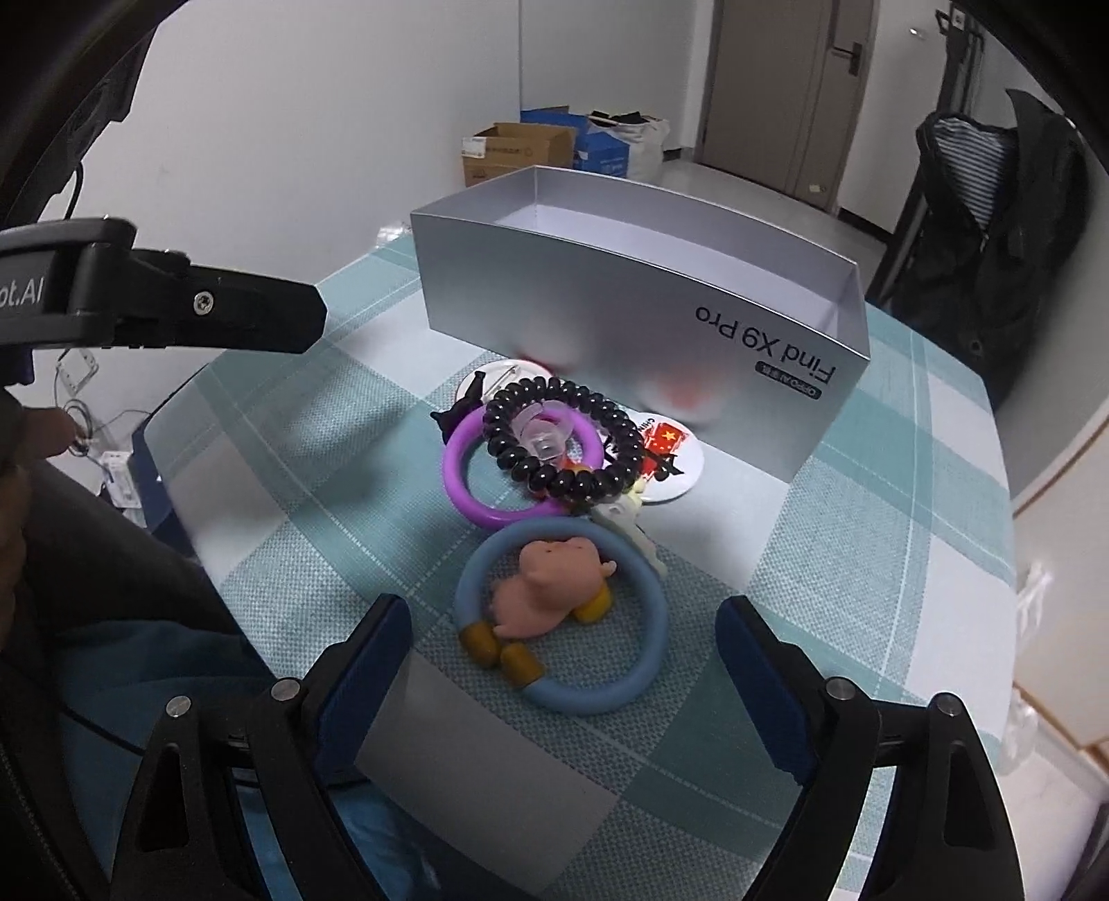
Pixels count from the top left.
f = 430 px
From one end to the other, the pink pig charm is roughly 3 cm.
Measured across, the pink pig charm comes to 2 cm.
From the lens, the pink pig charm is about 10 cm away.
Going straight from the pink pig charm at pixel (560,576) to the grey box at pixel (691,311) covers 9 cm.
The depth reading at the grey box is 12 cm.
